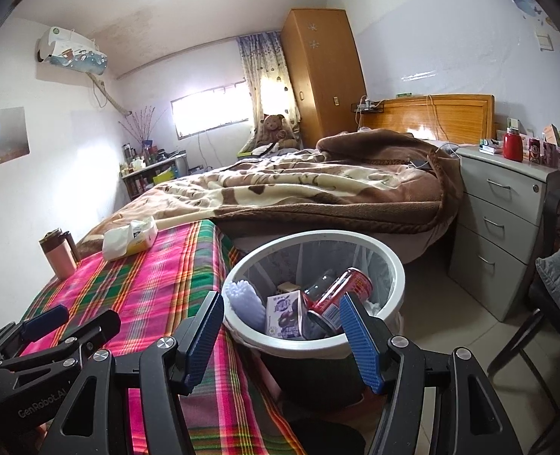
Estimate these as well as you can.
(1) quick q: the brown blanket at pixel x=322, y=191 under 2 metres from the cam? Return JSON.
Solution: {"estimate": true}
(2) Of the two, the tissue pack at pixel x=129, y=236 and the white-rimmed trash bin at pixel x=398, y=274, which one is farther back? Return JSON.
Solution: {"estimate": "tissue pack"}
(3) Please report the distance between the lens and pixel x=302, y=125. (Unit: metres) Return JSON.
Solution: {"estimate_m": 2.56}
